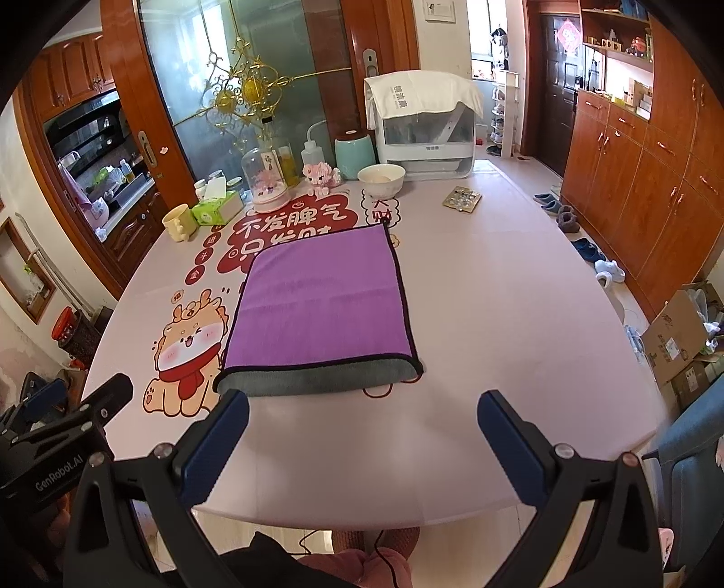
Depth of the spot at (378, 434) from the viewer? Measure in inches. Roughly 12.3 in.
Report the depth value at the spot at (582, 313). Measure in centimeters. Close to 36.8 cm.
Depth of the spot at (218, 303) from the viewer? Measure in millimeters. The camera is 488 mm from the spot at (218, 303).
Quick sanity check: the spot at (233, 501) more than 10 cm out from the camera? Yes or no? yes
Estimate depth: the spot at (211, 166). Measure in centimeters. The camera is 75.9 cm from the spot at (211, 166).
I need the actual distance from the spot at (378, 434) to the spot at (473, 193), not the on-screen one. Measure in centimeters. approx 59.2 cm
